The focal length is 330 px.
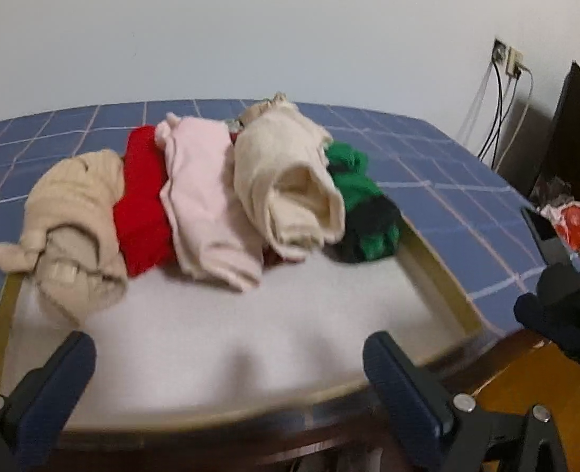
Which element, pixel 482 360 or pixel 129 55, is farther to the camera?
pixel 129 55

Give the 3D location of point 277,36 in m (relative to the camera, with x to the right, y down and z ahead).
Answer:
(-0.008, -0.373, 0.527)

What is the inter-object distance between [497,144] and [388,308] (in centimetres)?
97.5

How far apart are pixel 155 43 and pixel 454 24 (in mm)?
691

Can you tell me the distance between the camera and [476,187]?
1.520 feet

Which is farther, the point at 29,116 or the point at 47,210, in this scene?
the point at 29,116

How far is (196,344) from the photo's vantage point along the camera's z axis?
0.18m

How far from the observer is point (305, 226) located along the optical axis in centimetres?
19.3

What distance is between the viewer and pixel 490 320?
9.32 inches

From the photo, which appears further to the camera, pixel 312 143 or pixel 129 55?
pixel 129 55

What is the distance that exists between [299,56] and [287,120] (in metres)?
0.42

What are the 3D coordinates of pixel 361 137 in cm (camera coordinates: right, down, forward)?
(12.3, -16.2, 51.3)

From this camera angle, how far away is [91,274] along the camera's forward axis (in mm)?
169

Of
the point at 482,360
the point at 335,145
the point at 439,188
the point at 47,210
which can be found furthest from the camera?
the point at 439,188

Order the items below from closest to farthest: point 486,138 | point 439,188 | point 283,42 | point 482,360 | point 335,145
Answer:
1. point 482,360
2. point 335,145
3. point 439,188
4. point 283,42
5. point 486,138

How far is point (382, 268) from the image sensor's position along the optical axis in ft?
0.87

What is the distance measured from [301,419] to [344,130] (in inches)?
18.54

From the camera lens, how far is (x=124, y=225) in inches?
7.50

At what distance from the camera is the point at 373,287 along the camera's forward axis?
0.24 m

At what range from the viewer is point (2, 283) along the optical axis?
0.549 feet

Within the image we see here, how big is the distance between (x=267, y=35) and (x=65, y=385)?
2.014ft

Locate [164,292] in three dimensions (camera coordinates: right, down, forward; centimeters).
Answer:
(-8.4, 3.8, 20.4)

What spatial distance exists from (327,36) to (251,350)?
599 millimetres
